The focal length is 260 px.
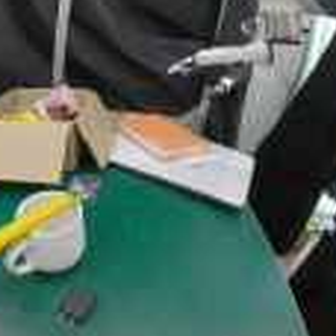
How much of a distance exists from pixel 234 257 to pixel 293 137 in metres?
0.952

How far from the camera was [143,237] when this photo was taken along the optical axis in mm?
408

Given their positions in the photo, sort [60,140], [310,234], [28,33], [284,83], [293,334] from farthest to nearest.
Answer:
1. [310,234]
2. [284,83]
3. [28,33]
4. [60,140]
5. [293,334]

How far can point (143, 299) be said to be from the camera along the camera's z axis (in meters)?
0.306

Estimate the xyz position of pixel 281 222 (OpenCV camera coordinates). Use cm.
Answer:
(60.5, 26.2, 124.9)

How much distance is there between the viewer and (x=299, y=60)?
3.829 ft

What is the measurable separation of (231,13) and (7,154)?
0.675m

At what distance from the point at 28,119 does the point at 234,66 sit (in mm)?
462

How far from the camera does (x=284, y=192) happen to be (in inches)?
48.22

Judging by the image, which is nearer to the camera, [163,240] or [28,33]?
[163,240]

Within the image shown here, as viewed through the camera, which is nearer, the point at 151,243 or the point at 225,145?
the point at 151,243

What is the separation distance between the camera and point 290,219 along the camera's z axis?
1.211 meters

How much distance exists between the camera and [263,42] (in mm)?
412

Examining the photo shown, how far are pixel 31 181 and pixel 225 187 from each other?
39.6cm

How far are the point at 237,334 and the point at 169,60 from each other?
780mm

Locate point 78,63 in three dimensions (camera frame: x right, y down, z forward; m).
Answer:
(-0.268, -0.343, 0.731)

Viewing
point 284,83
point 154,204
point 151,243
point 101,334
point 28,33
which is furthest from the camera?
point 284,83

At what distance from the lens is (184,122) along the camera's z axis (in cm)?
88.1

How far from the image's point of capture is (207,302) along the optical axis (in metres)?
0.320

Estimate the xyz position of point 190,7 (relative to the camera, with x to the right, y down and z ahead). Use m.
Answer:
(0.087, -0.558, 0.745)

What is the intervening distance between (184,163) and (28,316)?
467 millimetres

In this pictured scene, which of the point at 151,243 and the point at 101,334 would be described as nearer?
the point at 101,334

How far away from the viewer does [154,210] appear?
1.555 feet
